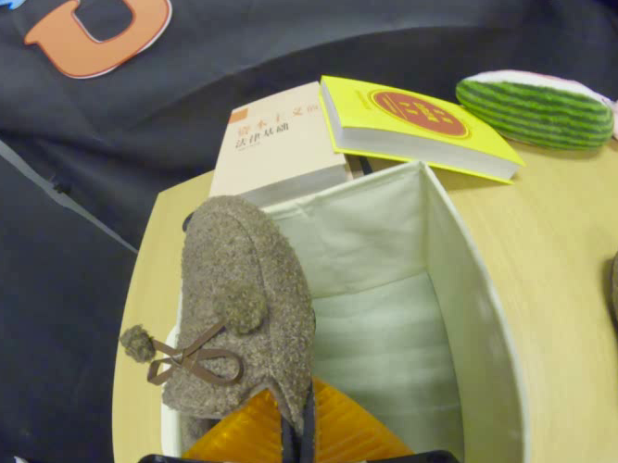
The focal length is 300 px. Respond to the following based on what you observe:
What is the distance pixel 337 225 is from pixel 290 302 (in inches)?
4.82

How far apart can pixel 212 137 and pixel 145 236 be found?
0.945 ft

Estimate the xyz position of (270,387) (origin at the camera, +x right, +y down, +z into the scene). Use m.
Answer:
(-0.015, 0.071, 0.102)

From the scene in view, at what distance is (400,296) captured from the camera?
0.304 meters

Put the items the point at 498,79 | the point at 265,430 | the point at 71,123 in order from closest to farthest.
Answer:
the point at 265,430
the point at 498,79
the point at 71,123

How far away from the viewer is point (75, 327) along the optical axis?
1.844ft

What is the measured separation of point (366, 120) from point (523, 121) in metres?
0.271

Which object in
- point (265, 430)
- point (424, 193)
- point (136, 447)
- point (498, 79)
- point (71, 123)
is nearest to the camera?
point (265, 430)

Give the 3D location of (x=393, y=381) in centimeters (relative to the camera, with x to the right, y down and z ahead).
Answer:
(8.6, 16.7, 24.9)

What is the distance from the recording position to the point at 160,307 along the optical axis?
42.8 cm

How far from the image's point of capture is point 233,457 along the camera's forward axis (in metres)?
0.064

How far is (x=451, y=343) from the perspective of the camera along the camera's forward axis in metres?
0.241

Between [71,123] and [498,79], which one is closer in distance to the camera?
[498,79]

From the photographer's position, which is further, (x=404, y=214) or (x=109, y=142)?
(x=109, y=142)

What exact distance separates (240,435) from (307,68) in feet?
2.034

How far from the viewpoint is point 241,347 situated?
0.113m

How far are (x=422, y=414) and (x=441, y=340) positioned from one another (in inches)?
3.47

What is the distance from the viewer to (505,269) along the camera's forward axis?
0.927 ft

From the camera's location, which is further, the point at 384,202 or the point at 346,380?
the point at 346,380

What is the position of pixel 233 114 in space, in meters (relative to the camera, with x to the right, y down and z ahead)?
(-0.129, -0.243, 0.484)

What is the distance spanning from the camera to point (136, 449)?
0.840ft

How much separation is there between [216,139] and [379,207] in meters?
0.510

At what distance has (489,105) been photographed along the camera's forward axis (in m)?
0.354
